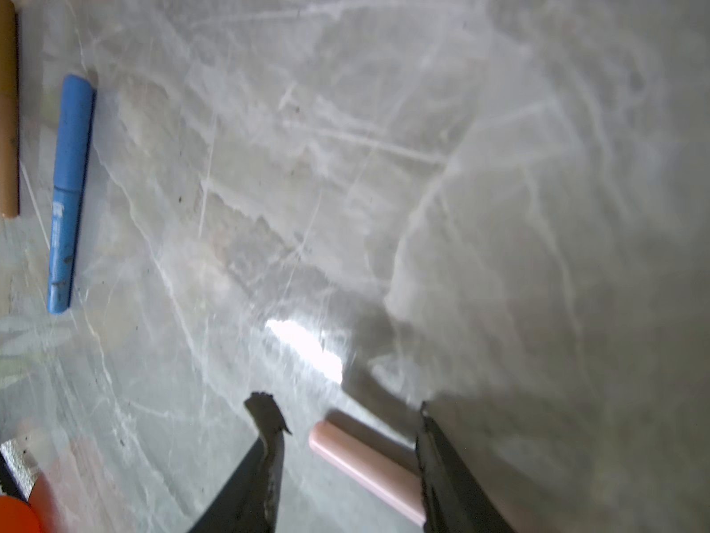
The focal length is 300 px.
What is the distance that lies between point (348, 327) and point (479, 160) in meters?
0.07

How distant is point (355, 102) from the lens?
101mm

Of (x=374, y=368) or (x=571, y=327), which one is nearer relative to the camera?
(x=571, y=327)

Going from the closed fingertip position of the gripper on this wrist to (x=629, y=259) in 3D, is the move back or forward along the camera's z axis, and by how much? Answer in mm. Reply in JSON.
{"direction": "back", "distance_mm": 20}

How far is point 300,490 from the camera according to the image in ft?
0.41

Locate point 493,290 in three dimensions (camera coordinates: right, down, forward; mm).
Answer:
(40, 6, 88)

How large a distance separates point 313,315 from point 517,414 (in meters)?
0.07

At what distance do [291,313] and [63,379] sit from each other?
0.21 m

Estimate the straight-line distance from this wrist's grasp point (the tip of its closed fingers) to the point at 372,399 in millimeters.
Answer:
17

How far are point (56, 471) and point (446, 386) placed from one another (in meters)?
0.32

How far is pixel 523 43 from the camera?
8.0 centimetres

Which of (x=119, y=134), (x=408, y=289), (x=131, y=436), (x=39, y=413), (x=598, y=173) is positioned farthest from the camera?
(x=39, y=413)

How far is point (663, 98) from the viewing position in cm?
7.0

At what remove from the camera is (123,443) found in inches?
7.21

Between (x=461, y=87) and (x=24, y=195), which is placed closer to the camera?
(x=461, y=87)

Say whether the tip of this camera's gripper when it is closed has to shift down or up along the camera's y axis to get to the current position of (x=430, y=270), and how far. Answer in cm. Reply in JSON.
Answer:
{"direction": "up", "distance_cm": 4.9}

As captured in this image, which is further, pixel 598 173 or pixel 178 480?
pixel 178 480

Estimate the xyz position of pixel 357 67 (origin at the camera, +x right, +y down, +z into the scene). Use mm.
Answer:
(1, -62, 99)

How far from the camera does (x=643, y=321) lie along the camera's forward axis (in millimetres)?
74

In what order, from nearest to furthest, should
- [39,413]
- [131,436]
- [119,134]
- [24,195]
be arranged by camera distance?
[119,134] → [131,436] → [24,195] → [39,413]

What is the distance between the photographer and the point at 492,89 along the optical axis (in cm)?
8.4

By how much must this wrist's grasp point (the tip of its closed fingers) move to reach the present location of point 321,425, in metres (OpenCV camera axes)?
(-0.010, 0.007, 0.020)

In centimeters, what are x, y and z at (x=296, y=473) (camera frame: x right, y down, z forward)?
(-2.5, 8.1, 12.5)

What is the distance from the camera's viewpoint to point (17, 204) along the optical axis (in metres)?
0.22

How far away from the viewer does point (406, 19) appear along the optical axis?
9.2 centimetres

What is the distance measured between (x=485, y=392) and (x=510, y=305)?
26mm

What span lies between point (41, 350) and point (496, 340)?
0.31 meters
